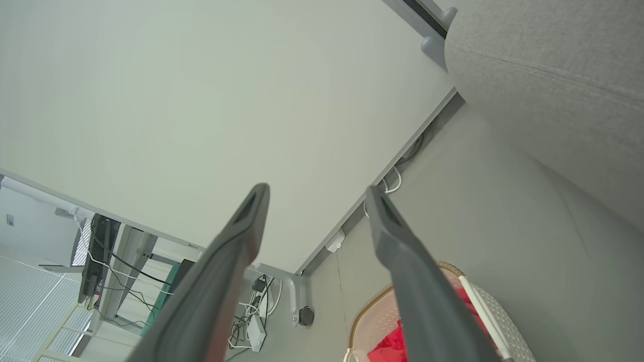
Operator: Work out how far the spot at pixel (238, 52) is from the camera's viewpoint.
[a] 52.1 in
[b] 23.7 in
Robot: [b] 23.7 in
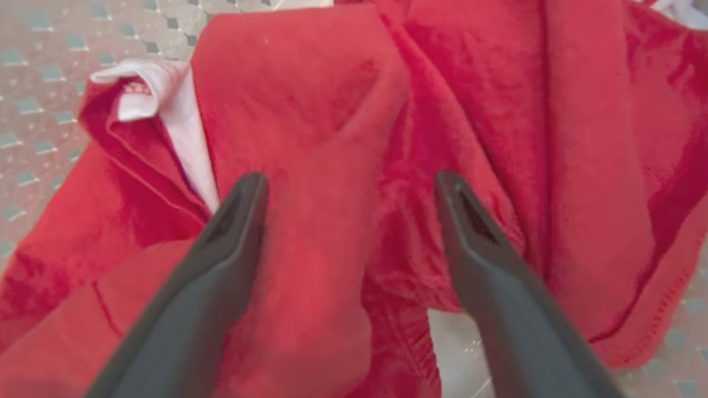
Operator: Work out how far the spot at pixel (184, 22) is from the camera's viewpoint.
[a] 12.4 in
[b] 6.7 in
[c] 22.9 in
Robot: [b] 6.7 in
